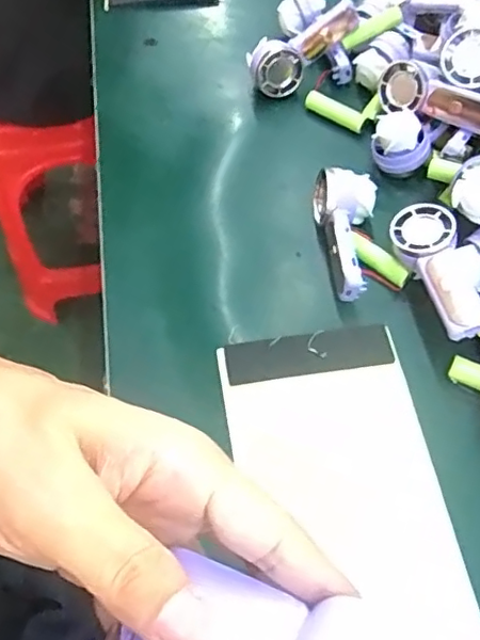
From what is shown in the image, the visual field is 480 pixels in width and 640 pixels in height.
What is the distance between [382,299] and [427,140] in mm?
126

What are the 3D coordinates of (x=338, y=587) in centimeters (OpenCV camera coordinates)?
(3.2, 8.6, 21.0)

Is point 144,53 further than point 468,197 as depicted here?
Yes

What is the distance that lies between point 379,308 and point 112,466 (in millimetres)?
241

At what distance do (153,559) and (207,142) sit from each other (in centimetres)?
36.4

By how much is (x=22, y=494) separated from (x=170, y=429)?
5.2 centimetres

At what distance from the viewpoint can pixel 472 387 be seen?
0.372 m

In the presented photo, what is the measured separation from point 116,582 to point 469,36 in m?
0.400

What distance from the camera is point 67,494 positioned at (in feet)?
0.613

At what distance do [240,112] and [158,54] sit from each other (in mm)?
105

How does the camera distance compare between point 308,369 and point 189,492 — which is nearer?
point 189,492

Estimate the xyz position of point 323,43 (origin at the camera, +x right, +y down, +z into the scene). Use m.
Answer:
(0.068, -0.226, 0.497)

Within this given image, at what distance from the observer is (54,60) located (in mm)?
767

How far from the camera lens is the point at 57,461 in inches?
7.53

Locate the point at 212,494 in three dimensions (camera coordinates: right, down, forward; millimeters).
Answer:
(-9, 56, 207)

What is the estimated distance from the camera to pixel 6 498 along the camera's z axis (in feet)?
0.596

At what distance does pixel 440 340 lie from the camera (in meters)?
0.390

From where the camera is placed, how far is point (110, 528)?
189 millimetres

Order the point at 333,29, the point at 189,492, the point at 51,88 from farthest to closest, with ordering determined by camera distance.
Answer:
1. the point at 51,88
2. the point at 333,29
3. the point at 189,492

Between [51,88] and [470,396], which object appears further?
[51,88]

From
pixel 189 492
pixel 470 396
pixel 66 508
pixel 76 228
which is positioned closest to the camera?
pixel 66 508

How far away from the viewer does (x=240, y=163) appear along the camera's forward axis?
479 millimetres

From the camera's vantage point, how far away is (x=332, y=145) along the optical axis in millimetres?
482
